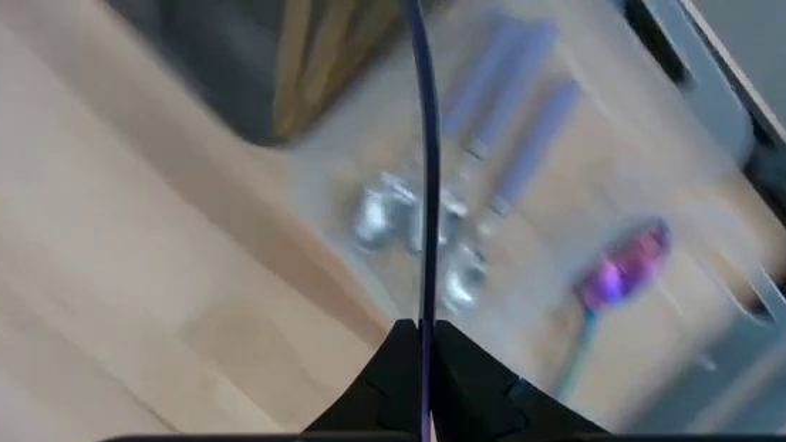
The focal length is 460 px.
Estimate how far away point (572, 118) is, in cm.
28.9
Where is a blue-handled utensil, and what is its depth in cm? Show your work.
Pixel: (466, 263)
Opposite edges: (448, 309), (560, 86)
Apparent span = √((560 - 448)² + (309 - 86)²) = 250 px
Real span ≈ 15.6 cm
Distance from the camera = focal length × real span / apparent span = 460 × 15.6 / 250 = 28.7 cm
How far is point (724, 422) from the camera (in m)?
0.32
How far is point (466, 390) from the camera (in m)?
0.07
